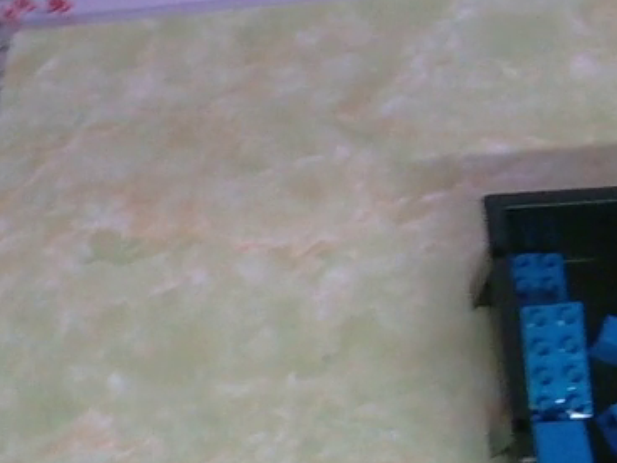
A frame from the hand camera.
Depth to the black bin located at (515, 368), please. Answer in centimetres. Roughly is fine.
The depth is 33 cm.
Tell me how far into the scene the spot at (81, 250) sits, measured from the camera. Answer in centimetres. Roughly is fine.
It's roughly 46 cm from the lens.
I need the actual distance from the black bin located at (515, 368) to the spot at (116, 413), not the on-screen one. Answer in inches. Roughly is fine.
My estimate is 10 in.
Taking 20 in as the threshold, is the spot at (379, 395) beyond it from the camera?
No
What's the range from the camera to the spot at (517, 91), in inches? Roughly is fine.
The camera is 19 in from the spot at (517, 91).
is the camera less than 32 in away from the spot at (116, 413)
Yes
